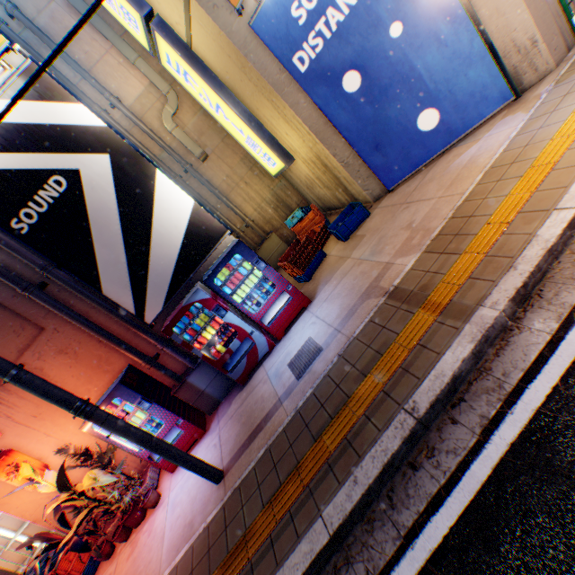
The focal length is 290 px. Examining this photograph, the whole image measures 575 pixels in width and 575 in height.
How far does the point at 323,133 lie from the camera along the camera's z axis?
21.5ft

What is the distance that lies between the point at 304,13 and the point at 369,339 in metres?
5.78

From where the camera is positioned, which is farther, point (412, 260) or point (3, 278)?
point (3, 278)

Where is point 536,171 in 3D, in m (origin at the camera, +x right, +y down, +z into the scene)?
(3.26, -1.52, 3.76)

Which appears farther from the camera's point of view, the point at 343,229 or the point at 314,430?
the point at 343,229

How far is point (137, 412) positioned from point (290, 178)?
797 cm

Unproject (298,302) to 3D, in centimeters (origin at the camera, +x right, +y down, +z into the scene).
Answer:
(24, 32, 623)

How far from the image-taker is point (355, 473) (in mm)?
2961

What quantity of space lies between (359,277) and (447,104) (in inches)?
145

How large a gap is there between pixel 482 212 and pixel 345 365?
9.50 ft

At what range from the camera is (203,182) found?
907 centimetres

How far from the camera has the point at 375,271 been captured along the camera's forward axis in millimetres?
5184

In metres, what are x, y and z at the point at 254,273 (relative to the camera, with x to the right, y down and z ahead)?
(-0.69, -0.29, 6.01)

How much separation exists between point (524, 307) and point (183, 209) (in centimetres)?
575

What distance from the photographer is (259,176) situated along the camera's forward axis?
32.4 feet

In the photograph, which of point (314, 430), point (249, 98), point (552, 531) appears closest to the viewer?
point (552, 531)

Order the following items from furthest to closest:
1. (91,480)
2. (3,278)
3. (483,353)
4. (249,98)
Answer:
(249,98), (91,480), (3,278), (483,353)

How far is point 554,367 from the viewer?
8.02 feet

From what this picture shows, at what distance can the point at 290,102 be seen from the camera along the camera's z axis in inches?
248

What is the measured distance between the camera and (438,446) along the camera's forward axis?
2717 millimetres

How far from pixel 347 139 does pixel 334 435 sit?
5821 mm

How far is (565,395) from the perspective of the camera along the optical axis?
227 cm

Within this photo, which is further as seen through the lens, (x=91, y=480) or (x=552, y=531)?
(x=91, y=480)
